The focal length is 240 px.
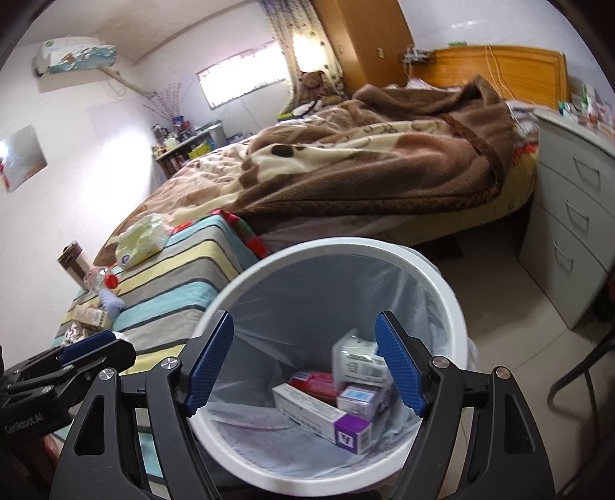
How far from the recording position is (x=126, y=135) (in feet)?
5.25

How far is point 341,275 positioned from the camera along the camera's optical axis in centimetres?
25.9

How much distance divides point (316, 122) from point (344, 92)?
5.815 feet

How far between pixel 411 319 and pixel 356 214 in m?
0.30

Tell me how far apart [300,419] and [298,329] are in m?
0.12

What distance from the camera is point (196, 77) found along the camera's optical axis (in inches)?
75.46

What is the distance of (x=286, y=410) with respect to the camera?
238mm

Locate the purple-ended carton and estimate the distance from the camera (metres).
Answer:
(318, 417), 0.197 metres

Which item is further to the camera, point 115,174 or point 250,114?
point 250,114

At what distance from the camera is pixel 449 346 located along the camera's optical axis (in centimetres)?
13.2

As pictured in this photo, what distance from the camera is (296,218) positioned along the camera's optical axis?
49.8 centimetres

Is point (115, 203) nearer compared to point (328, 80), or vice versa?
point (115, 203)

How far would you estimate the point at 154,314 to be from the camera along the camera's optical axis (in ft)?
0.89

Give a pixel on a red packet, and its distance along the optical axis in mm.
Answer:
[315, 382], 261 mm

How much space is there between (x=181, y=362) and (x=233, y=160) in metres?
1.21

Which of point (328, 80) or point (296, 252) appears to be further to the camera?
point (328, 80)

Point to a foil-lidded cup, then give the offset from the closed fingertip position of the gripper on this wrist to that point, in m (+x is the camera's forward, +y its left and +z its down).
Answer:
[359, 363], offset (0.085, -0.057, 0.072)

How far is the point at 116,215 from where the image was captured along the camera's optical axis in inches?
56.99

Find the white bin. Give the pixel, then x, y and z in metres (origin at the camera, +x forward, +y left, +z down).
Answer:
(457,307), at (0.143, -0.114, 0.038)

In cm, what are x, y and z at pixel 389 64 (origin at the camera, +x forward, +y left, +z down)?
(132.4, -70.0, -151.1)

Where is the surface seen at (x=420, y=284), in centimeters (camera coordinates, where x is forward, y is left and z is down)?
(18.6, -10.3, 2.6)
